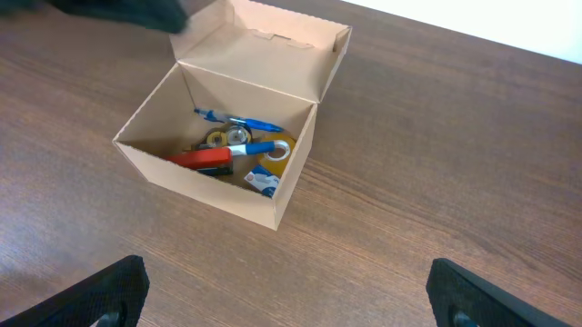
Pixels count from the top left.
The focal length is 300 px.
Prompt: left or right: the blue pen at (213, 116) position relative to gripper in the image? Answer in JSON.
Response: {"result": "left"}

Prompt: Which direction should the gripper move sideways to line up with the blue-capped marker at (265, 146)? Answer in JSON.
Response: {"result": "left"}

